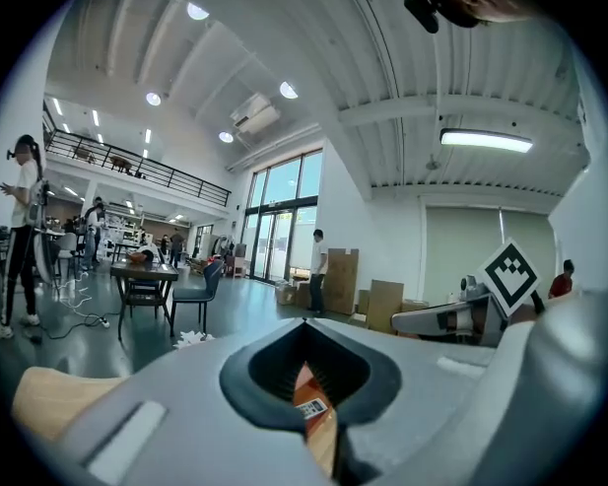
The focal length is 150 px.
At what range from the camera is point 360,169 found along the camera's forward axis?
6.728ft

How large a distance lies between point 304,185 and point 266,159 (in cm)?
199.2

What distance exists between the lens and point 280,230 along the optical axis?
451.3 centimetres

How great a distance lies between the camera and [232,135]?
4.50 m

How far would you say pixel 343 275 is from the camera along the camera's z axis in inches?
108.20

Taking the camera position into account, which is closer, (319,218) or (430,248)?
(430,248)

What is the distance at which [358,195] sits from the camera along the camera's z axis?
304.3 cm

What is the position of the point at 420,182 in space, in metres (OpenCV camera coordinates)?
(2.199, -1.143, 2.301)

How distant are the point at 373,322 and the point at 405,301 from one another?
0.68 m

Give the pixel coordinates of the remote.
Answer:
[310, 408]

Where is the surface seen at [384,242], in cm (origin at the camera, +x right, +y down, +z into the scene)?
(155.8, -2.1, 267.7)

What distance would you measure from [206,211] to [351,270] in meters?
5.45

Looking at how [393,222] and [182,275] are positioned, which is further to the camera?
[182,275]

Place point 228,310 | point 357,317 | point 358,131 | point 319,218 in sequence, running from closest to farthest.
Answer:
1. point 358,131
2. point 228,310
3. point 357,317
4. point 319,218

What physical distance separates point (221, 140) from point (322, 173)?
483.0 cm

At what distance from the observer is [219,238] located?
16.213 ft

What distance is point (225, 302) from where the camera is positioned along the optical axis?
240.2 centimetres

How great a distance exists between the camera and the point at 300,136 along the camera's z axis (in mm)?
3900
